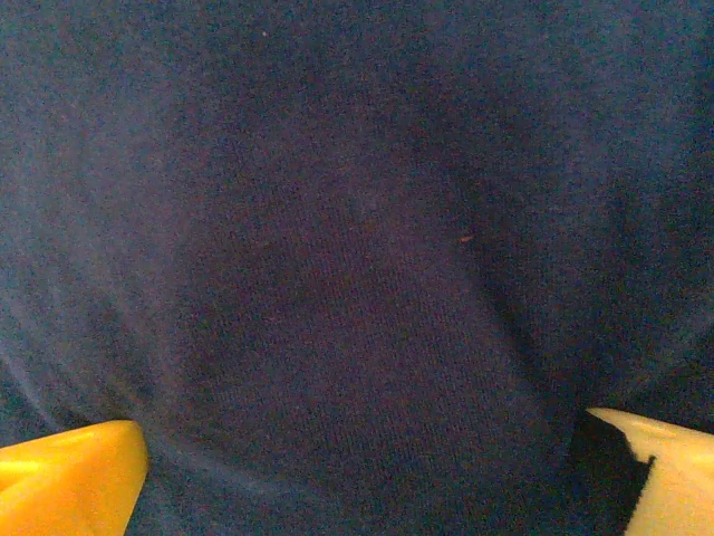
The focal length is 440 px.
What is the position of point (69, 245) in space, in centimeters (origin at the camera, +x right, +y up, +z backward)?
(-5.9, 0.5, -9.1)

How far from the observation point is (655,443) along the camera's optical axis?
7.2 centimetres

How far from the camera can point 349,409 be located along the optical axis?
8.8cm

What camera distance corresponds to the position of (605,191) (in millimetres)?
85

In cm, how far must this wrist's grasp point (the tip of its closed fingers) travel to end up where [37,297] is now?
7.5

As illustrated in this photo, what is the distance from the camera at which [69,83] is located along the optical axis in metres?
0.090

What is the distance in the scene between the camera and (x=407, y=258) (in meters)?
0.087

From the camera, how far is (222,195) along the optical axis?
8.6cm

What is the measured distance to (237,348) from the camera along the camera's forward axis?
88 mm

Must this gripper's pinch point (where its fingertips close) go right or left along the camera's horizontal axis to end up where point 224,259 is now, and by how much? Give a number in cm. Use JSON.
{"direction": "left", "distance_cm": 2.6}

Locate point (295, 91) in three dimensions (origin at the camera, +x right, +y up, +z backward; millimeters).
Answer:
(-11, 35, -87)

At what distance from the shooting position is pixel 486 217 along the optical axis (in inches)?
3.42

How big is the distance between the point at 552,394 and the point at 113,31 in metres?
0.116

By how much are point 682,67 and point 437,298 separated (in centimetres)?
6.4

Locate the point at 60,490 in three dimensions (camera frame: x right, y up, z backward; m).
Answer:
(-0.046, -0.035, -0.069)

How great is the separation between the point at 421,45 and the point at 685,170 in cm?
5.7

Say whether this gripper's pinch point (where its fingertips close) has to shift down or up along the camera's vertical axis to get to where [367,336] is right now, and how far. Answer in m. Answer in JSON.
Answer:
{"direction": "up", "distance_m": 0.021}

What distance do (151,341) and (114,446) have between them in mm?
21

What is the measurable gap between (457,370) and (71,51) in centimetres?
10.2

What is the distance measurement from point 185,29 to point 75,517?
3.60 inches

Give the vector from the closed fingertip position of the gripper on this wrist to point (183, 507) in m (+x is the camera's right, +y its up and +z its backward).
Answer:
(-0.039, -0.019, -0.004)

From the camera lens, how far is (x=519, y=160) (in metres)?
0.086
